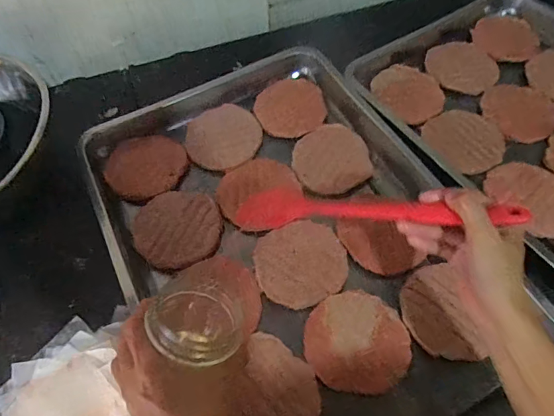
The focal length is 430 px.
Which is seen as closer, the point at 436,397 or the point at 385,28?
the point at 436,397

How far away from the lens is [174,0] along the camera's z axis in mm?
781

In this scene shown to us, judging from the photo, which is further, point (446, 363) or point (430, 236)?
point (446, 363)

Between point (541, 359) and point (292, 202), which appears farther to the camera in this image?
point (292, 202)

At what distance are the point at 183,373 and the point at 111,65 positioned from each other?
0.666 meters

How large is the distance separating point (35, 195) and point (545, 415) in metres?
0.590

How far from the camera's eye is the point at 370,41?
0.937 metres

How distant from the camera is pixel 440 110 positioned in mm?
638

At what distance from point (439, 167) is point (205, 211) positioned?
307 mm

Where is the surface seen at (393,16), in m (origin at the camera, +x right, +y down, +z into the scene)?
(0.248, -0.410, 0.917)

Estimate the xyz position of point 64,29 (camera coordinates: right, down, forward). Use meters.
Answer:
(-0.366, -0.307, 0.739)

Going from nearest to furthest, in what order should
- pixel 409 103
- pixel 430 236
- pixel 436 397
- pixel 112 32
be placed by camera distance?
pixel 430 236
pixel 436 397
pixel 409 103
pixel 112 32

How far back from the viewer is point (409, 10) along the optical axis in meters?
0.911

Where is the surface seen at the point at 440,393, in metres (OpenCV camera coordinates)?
(0.169, 0.192, 0.444)

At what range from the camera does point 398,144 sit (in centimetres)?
57.2

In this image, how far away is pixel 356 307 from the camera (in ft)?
1.601

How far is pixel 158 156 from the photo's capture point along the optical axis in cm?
61.1

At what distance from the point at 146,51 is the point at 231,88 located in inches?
9.71

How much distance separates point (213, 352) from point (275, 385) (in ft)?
0.373

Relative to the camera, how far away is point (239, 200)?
570mm

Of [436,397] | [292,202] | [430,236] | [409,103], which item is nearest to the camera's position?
[430,236]

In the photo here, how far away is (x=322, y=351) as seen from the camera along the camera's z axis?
1.509 feet

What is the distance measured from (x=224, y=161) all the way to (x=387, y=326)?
0.311 m
